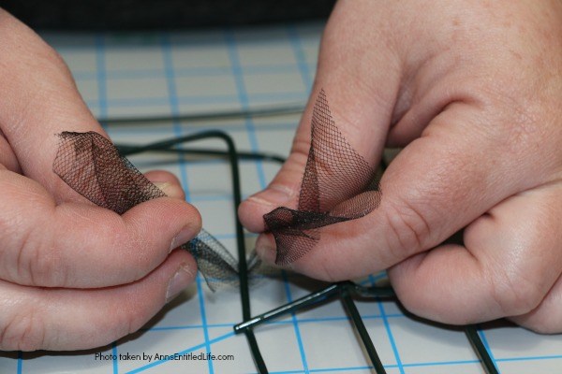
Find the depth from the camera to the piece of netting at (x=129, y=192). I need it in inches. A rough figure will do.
13

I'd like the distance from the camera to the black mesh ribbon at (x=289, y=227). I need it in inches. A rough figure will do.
14

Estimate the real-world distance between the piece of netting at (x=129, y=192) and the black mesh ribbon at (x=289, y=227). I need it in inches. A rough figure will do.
2

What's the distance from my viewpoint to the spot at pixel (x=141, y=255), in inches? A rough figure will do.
13

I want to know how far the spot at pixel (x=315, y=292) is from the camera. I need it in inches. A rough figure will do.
15

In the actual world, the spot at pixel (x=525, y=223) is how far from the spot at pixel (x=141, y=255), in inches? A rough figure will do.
4

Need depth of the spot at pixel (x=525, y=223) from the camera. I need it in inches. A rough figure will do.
13

